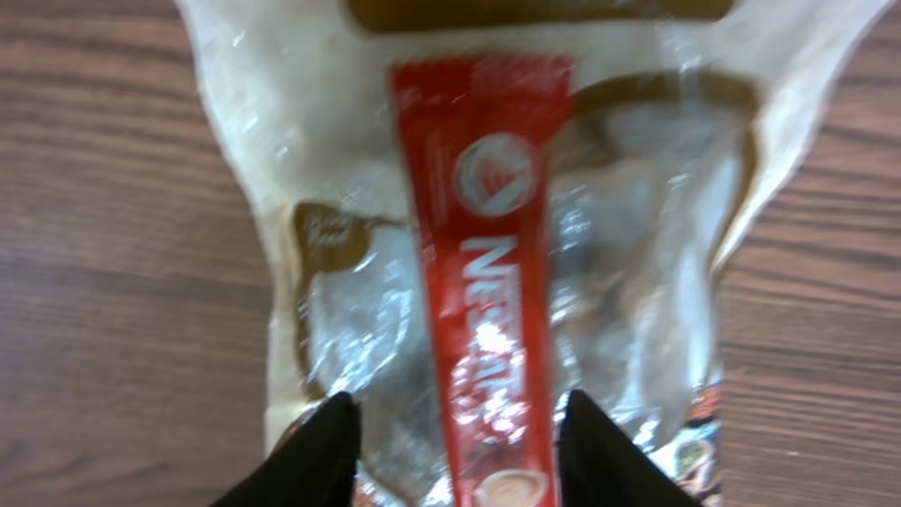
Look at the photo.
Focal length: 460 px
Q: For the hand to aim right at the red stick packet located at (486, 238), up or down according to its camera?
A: up
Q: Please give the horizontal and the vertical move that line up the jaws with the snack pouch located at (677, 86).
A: 5.3 cm to the right; 6.1 cm up
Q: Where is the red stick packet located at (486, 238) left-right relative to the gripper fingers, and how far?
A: 0.8 cm to the right
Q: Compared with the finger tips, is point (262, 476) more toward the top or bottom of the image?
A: bottom
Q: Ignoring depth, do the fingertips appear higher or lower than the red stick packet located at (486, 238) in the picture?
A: lower
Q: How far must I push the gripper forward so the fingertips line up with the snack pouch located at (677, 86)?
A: 4.1 cm
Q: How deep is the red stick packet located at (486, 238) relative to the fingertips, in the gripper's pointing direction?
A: 2.4 cm
